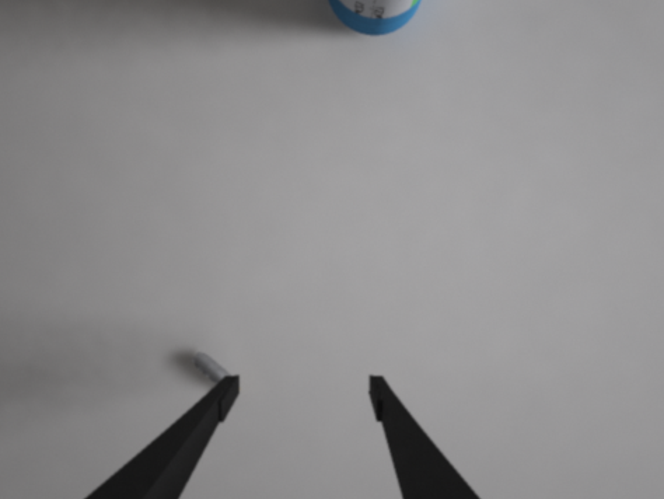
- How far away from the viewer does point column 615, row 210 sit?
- 19.8cm
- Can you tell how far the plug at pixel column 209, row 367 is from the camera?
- 18.7cm
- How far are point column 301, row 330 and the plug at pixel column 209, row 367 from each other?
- 6.8cm
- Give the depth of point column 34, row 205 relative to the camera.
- 18.8cm
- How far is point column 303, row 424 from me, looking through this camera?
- 20.1cm
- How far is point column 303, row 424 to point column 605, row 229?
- 26.3cm
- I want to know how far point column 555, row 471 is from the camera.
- 20.8cm
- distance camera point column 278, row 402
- 20.0cm
